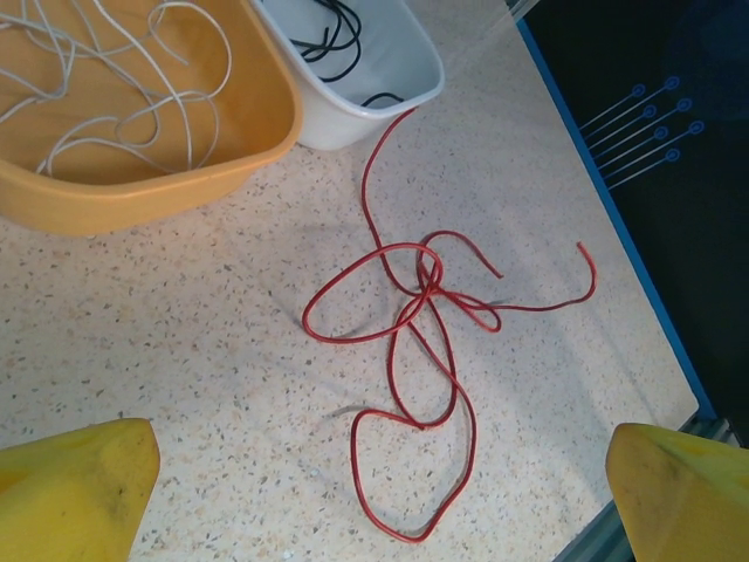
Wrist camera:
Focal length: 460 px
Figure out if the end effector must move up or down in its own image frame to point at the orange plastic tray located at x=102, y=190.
Up.

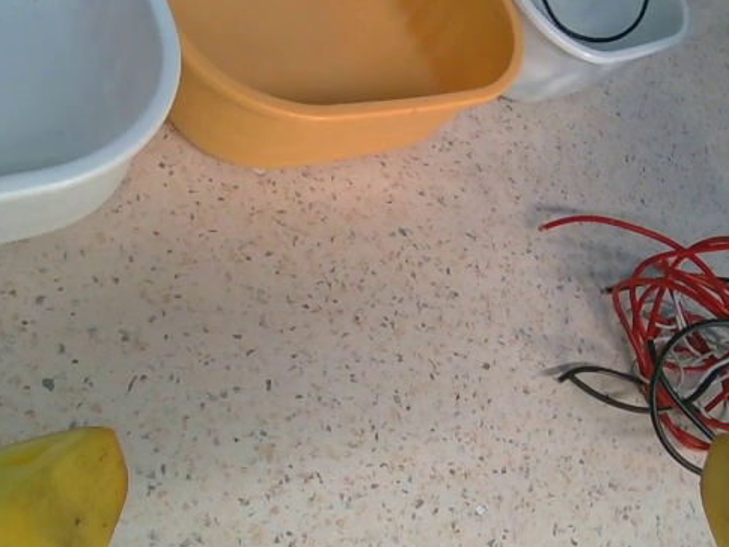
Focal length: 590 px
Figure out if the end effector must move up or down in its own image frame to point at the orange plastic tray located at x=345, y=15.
Up.

